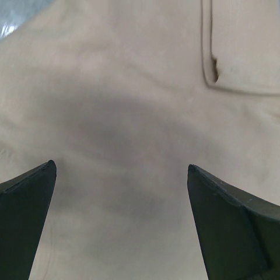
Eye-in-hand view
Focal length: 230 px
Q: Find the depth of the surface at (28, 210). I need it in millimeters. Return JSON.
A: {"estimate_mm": 108}
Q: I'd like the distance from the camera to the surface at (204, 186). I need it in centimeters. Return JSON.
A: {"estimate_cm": 11.6}
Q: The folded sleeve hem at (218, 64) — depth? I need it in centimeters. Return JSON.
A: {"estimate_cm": 18.3}
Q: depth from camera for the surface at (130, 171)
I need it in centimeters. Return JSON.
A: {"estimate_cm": 18.3}
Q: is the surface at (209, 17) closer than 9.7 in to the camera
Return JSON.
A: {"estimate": true}
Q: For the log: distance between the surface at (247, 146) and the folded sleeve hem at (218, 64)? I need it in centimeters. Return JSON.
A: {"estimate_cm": 7.7}
